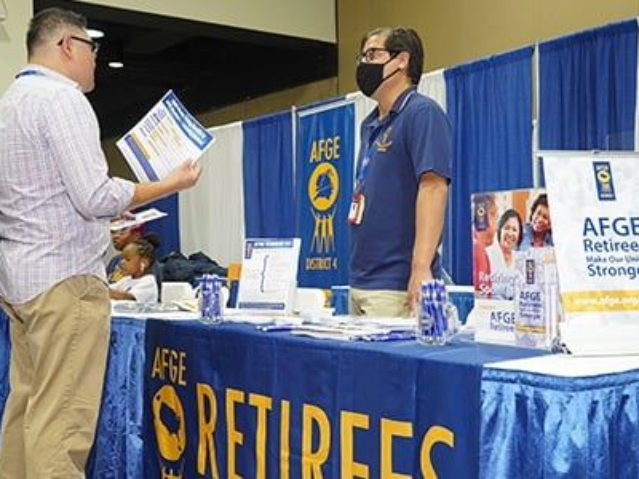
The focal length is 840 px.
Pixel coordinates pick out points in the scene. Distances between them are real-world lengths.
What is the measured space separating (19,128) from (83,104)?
13cm

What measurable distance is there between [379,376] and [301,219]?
4920 millimetres

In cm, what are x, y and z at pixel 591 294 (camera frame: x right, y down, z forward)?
(41, 8, 130)

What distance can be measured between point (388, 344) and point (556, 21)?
428cm

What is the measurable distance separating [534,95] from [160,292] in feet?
7.58

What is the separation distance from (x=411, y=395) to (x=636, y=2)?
13.7ft

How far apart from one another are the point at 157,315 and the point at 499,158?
10.0 ft

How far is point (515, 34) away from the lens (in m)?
5.48

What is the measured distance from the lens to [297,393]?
1.56 meters

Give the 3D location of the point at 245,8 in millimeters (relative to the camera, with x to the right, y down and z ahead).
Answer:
(-581, -1807, 6518)

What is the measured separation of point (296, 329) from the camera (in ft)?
5.44

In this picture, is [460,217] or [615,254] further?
[460,217]

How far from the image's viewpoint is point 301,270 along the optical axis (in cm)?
632

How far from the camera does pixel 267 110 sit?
798cm

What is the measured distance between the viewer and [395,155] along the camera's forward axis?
1.95 metres

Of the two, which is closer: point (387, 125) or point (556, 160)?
point (556, 160)

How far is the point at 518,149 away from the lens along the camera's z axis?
15.3 ft

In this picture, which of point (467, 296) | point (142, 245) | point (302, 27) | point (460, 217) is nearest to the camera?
point (467, 296)

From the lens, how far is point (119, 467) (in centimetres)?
219

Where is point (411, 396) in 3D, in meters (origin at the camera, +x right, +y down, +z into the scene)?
(0.14, 0.25, 1.32)

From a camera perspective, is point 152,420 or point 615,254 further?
point 152,420

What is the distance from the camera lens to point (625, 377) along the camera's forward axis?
1.17 meters

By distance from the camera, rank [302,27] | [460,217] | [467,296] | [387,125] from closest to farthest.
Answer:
[387,125], [467,296], [460,217], [302,27]
